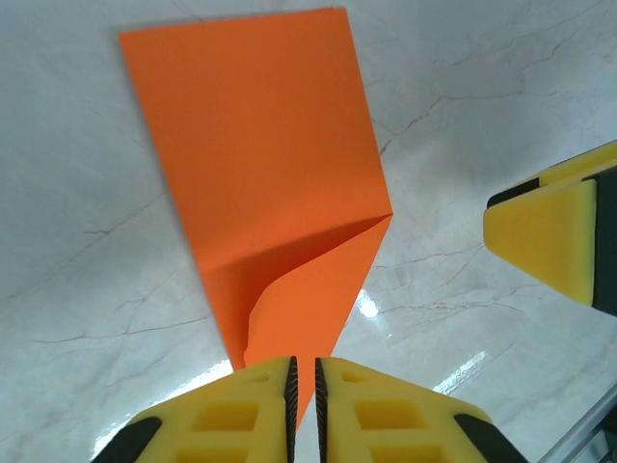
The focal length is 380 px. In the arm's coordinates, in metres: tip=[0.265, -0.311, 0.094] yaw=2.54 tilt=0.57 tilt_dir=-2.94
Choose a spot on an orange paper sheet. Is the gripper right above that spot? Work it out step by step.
Orange paper sheet: pixel (254, 101)
Spot straight below the gripper: (232, 307)
Error right in the image ≈ 0.010 m
Error up in the image ≈ 0.087 m
Image right, in the arm's axes = (cos(yaw), sin(yaw)) = (cos(2.54), sin(2.54)) = (-0.824, 0.566)
Image up, in the arm's axes = (-sin(yaw), cos(yaw)) = (-0.566, -0.824)
Move = error right × image right + error up × image up = 0.010 × (-0.824, 0.566) + 0.087 × (-0.566, -0.824) = (-0.057, -0.066) m
New position = tip + move = (0.265, -0.311) + (-0.057, -0.066) = (0.208, -0.377) m
Distance to move = √((-0.057)² + (-0.066)²) = 0.087 m
Lined up (within 0.02 m)? 0.087 ≥ 0.02, so no
